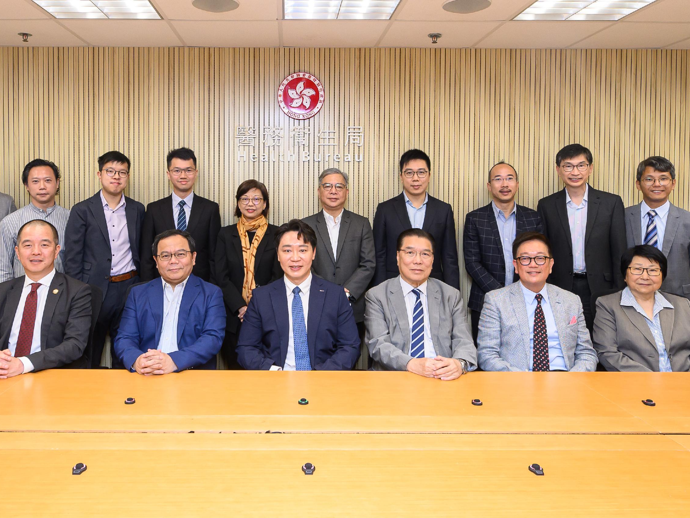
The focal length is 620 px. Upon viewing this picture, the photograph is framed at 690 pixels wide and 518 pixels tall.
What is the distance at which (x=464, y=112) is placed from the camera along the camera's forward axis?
5207 mm

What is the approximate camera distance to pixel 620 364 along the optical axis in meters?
3.31

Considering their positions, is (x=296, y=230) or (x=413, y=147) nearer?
(x=296, y=230)

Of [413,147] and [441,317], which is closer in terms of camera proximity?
[441,317]

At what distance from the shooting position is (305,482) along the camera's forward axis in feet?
4.75

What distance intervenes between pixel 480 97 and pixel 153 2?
8.96 feet

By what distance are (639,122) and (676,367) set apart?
2.74 meters

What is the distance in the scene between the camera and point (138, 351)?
284cm

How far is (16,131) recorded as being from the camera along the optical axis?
470 centimetres

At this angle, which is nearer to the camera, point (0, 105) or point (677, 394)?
point (677, 394)

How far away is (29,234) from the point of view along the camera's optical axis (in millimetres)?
2863

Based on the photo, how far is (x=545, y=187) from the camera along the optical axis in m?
5.32

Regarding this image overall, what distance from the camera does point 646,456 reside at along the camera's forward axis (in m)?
1.73

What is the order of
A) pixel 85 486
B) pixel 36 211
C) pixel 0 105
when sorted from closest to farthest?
pixel 85 486, pixel 36 211, pixel 0 105

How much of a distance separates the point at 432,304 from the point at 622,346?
988mm

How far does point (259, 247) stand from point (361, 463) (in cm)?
261

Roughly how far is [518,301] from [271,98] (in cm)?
271

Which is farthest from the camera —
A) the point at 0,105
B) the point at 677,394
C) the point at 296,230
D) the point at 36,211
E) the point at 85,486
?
the point at 0,105

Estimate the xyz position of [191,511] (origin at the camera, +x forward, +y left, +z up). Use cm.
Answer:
(128, 33, -53)

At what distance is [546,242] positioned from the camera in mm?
3297

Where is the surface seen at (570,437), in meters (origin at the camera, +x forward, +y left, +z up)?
(1.84, -0.62, -0.50)

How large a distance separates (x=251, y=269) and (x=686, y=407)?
100 inches

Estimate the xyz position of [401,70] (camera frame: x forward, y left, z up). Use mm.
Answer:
(5104, -437, 1516)
